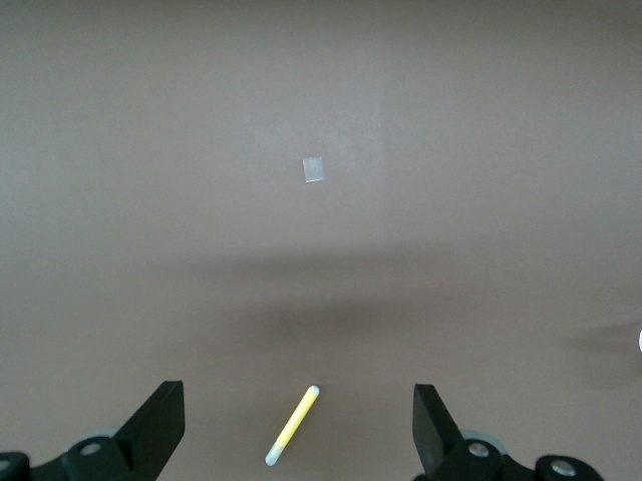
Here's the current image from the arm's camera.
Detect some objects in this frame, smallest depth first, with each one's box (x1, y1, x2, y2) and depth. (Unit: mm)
white object: [303, 156, 325, 182], 498 mm
yellow marker: [265, 385, 320, 466], 534 mm

